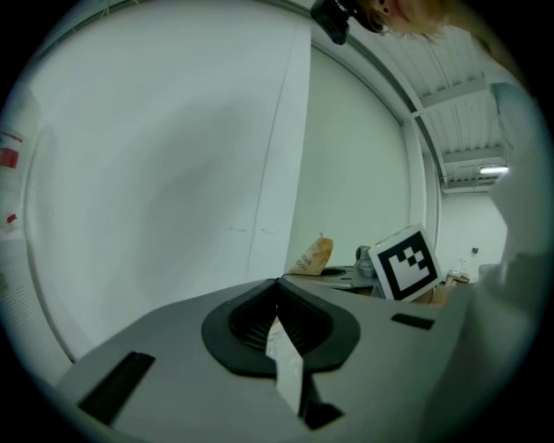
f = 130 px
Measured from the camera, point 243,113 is 27.0 centimeters away.
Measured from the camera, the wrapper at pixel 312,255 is 15.6 centimeters away.
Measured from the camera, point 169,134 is 21.1 centimeters away.
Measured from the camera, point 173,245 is 22.9 centimeters away.
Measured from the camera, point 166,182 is 22.0 centimeters away.
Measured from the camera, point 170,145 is 21.6 centimeters away.
